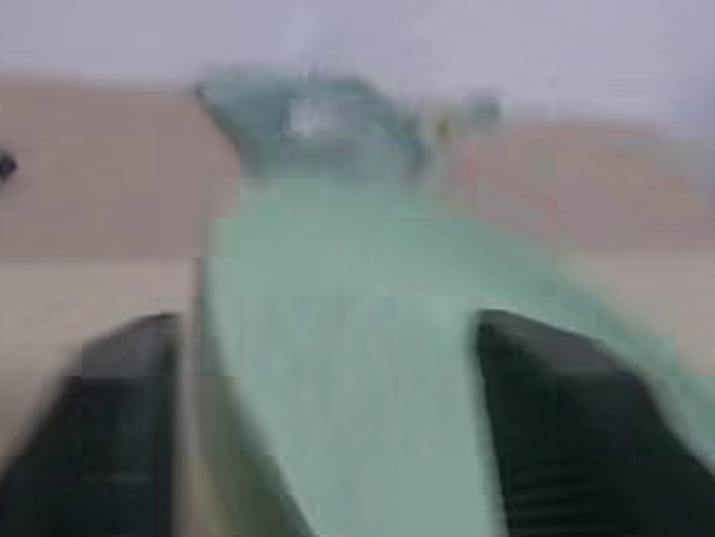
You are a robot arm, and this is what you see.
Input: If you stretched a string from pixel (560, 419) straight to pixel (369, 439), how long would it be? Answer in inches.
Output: 4.7 in
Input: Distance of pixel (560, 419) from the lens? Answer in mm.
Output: 80 mm
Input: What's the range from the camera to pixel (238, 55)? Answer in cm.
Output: 67.9 cm
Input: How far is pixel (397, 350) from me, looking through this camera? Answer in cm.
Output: 22.2 cm
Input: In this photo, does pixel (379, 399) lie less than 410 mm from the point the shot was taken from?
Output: yes
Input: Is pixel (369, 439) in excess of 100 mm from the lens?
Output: yes
